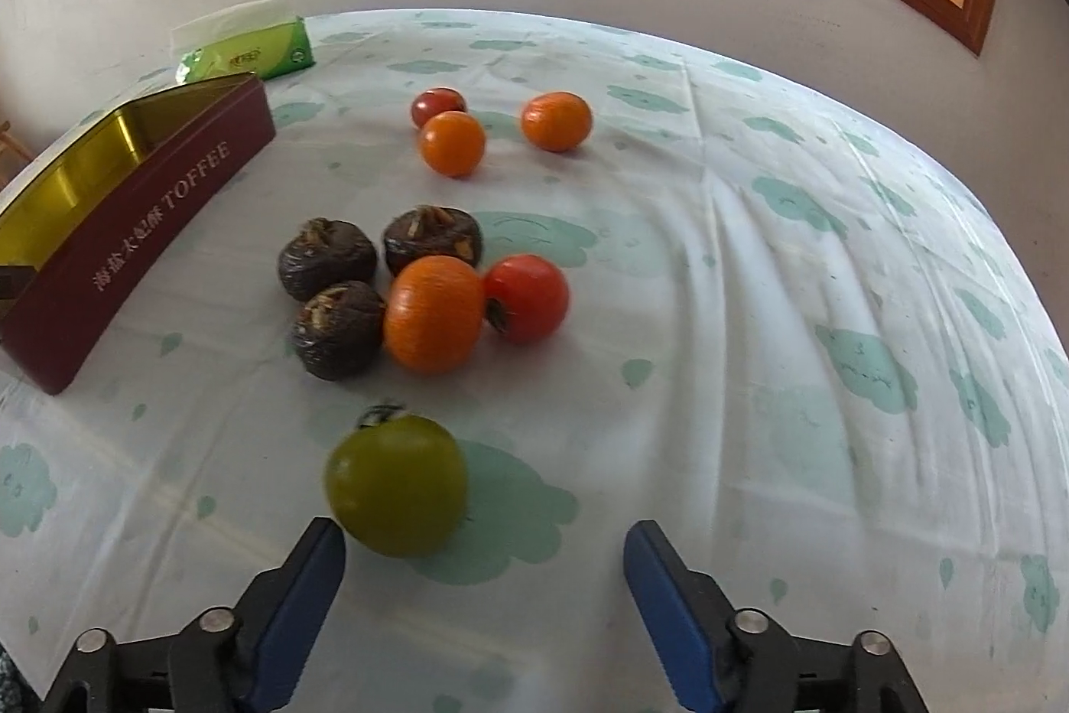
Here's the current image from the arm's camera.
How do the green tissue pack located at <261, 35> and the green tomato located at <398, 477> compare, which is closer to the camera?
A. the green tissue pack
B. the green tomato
B. the green tomato
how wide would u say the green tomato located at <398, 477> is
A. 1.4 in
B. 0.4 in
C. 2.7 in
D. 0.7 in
A. 1.4 in
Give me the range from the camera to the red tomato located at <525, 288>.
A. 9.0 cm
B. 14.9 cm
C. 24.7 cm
B. 14.9 cm
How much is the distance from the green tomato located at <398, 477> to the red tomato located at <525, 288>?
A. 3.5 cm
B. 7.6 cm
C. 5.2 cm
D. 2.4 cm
B. 7.6 cm
